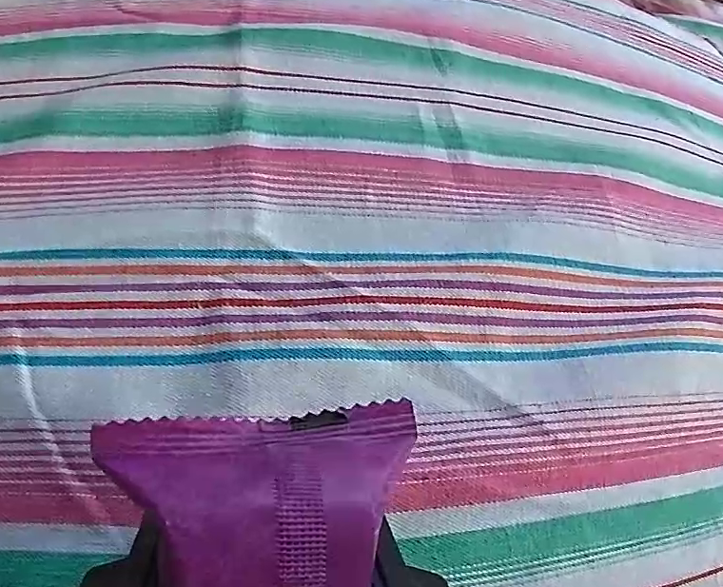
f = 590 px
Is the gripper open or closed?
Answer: Closed around a packet
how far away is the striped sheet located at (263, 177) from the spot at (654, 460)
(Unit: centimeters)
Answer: 13.6
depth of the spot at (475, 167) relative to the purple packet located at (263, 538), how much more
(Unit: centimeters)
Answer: 10.2
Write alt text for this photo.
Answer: A purple packet with zigzag edges is held by a dark gripper above a colorful striped cloth.
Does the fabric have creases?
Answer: Yes, it does
